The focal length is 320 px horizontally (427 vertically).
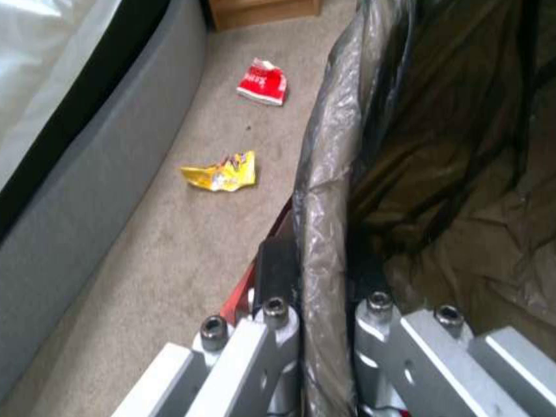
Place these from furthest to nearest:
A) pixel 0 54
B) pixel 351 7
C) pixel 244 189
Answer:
pixel 351 7 > pixel 244 189 > pixel 0 54

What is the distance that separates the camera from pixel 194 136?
1.02 m

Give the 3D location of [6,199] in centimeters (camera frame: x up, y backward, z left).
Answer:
(1.2, -57.4, 48.1)

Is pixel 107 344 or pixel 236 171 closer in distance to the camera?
pixel 107 344

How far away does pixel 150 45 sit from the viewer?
0.91m

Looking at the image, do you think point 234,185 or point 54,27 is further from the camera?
point 234,185

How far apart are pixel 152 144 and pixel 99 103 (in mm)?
173

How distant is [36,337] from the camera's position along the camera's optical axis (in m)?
0.69

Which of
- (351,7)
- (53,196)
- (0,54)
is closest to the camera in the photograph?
(0,54)

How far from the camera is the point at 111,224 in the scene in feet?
2.67

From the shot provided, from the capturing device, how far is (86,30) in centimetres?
69.0

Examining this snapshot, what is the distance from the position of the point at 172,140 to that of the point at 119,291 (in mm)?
396

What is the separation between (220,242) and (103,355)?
310mm

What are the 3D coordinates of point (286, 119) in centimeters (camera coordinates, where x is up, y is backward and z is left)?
(19.9, -97.2, -2.8)

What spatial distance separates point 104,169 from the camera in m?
0.77

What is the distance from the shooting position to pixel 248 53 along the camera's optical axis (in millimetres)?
1235

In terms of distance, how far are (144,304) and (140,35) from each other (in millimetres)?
536

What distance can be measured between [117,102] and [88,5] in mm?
164

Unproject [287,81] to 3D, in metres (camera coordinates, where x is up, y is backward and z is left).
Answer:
(0.315, -1.079, -0.033)

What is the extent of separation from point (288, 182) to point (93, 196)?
465mm

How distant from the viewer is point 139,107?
33.62 inches

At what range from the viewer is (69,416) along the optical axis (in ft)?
2.06

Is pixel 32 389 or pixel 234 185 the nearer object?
pixel 32 389
